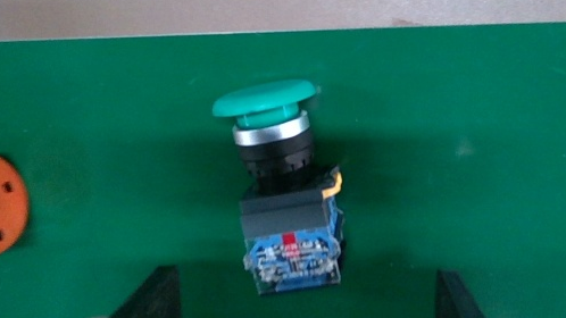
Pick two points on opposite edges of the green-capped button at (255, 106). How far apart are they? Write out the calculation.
True size: about 3.7 cm
Edges: (219, 116), (315, 92)
Apparent size = sqrt((315 - 219)^2 + (116 - 92)^2) = 99 px
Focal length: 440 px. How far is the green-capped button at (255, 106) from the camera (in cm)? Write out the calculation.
Distance = focal length * true size / apparent size = 440 * 3.7 / 99 = 16.4 cm
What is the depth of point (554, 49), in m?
0.169
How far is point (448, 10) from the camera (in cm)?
24.0
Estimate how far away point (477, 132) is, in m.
0.175
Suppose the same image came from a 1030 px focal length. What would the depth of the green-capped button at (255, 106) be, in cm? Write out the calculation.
Distance = focal length * true size / apparent size = 1030 * 3.7 / 99 = 38.5 cm
